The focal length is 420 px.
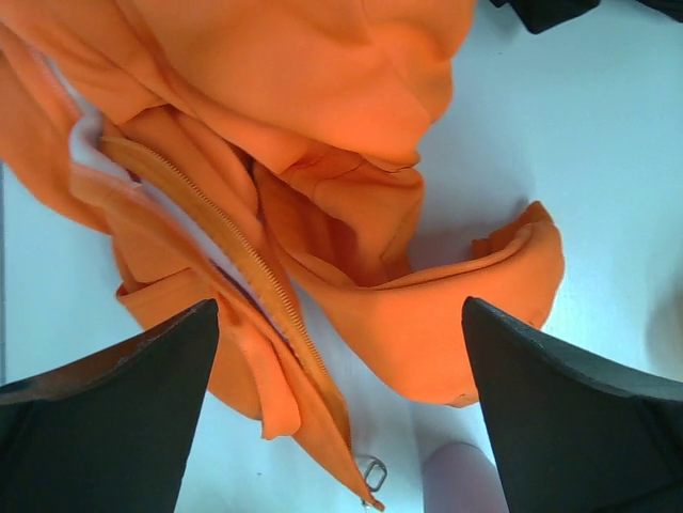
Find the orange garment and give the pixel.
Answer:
(352,160)

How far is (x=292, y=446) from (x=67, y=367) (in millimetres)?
304

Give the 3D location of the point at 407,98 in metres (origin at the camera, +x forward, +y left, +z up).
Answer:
(0.255, -0.038, 0.098)

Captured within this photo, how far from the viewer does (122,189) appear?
10.08 inches

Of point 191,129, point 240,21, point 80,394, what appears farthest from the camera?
point 191,129

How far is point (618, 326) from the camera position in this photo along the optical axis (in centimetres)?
34.7

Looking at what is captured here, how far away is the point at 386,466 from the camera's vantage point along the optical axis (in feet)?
1.171

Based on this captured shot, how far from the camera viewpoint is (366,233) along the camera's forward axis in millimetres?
267

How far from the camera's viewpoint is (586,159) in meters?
0.346

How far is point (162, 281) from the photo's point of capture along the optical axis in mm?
307

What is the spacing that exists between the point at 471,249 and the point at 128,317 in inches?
11.97

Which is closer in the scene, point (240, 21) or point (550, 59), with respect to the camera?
point (240, 21)

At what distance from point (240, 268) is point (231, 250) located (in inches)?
0.53

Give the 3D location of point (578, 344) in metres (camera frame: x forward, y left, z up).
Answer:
(0.348, -0.197, -0.071)

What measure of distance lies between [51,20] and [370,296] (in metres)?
0.235

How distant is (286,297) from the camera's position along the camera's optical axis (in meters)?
0.278

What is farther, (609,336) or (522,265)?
(609,336)

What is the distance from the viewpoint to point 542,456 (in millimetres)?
91
